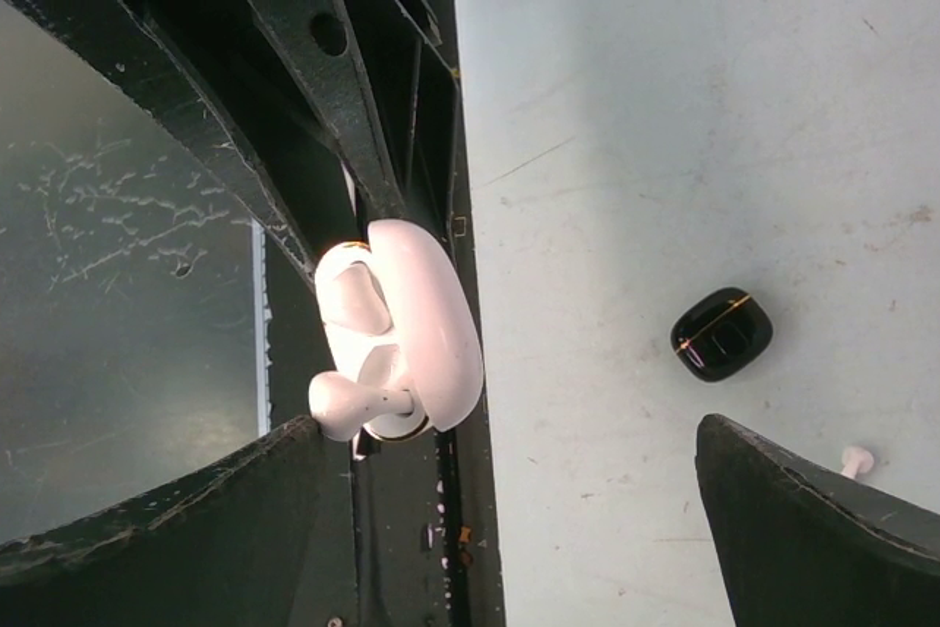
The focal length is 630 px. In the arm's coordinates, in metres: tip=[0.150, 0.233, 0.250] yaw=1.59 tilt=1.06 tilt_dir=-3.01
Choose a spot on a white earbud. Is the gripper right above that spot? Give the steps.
White earbud: pixel (347, 403)
Where the gripper would land: (597, 446)
Error right in the picture: about -0.035 m
Error up in the picture: about 0.006 m
Picture right, in the arm's axes = (cos(yaw), sin(yaw)) = (cos(1.59), sin(1.59)) = (-0.019, 1.000)
Picture up, in the arm's axes = (-sin(yaw), cos(yaw)) = (-1.000, -0.019)
Move = error right * picture right + error up * picture up = -0.035 * (-0.019, 1.000) + 0.006 * (-1.000, -0.019) = (-0.005, -0.035) m
Target = tip + move = (0.150, 0.233) + (-0.005, -0.035) = (0.145, 0.198) m
Distance to move = sqrt((-0.005)^2 + (-0.035)^2) = 0.035 m
Lined up (within 0.02 m)? 0.035 >= 0.02, so no
